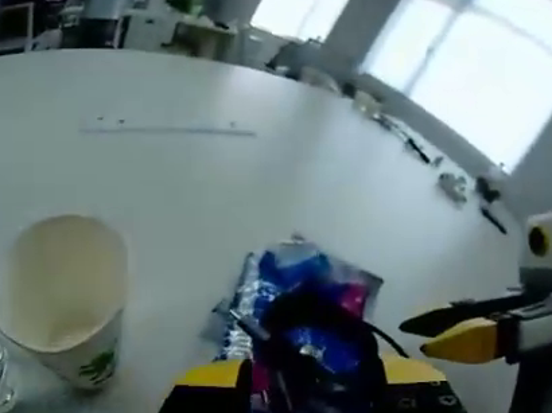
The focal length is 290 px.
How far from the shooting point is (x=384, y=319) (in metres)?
0.256

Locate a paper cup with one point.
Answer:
(66, 297)

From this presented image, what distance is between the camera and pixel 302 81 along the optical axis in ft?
6.784

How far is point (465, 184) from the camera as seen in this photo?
88.7cm

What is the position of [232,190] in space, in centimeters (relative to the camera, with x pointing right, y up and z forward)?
(-5.1, 1.9, 33.1)

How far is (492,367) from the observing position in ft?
0.802

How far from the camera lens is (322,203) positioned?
390 mm

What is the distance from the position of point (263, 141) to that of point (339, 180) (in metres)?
0.146

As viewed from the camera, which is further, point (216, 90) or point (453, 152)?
point (453, 152)

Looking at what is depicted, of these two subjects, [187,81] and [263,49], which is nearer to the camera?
[187,81]

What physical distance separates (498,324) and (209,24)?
11.275 feet

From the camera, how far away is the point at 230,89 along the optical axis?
0.680 m

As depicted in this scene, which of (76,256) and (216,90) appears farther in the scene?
(216,90)

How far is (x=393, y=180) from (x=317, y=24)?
3223 mm

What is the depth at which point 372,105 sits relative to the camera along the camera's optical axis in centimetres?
129.4

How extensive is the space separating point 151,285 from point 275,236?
141mm

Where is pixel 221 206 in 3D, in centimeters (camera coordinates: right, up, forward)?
(-5.8, 0.1, 30.0)

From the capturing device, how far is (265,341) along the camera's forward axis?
0.447ft
